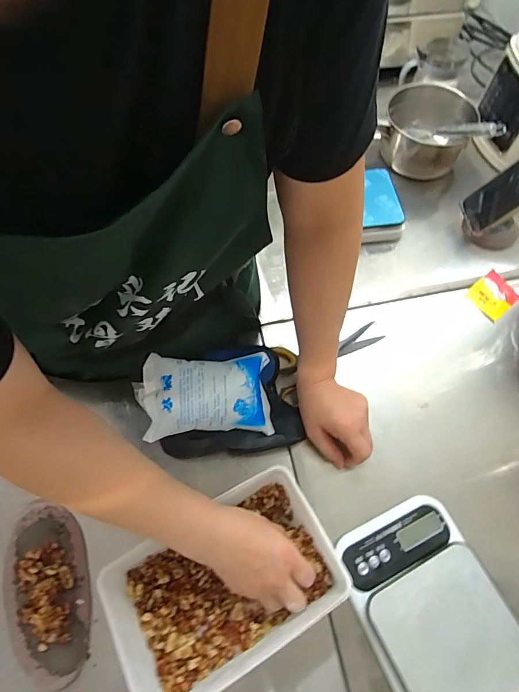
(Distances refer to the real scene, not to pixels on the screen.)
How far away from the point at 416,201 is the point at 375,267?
188mm

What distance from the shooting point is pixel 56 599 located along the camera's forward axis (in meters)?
0.416

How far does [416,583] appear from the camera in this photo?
398 mm

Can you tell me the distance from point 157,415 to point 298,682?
326mm

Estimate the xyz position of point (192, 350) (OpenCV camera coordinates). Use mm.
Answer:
(-88, 7, 516)

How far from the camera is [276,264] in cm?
62.1

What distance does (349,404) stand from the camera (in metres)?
0.467

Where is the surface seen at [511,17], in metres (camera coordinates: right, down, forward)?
(0.580, -0.751, 0.899)

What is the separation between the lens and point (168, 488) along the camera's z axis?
351mm

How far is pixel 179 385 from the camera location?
0.454m

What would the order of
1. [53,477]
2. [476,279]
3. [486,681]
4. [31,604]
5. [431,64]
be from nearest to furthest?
[53,477], [486,681], [31,604], [476,279], [431,64]

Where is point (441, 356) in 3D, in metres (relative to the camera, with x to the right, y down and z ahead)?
(0.277, 0.017, 0.569)

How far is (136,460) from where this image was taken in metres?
0.347

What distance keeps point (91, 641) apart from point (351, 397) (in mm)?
397

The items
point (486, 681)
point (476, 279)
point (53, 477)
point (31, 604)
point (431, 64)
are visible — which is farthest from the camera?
point (431, 64)

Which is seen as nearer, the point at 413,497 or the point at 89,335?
the point at 89,335

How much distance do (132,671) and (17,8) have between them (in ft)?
1.528

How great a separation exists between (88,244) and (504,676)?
0.522 metres

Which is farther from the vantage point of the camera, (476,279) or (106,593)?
(476,279)

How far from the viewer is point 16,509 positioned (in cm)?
48.6

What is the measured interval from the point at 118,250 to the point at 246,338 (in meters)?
0.352

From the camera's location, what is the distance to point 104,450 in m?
0.333

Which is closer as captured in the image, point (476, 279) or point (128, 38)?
point (128, 38)
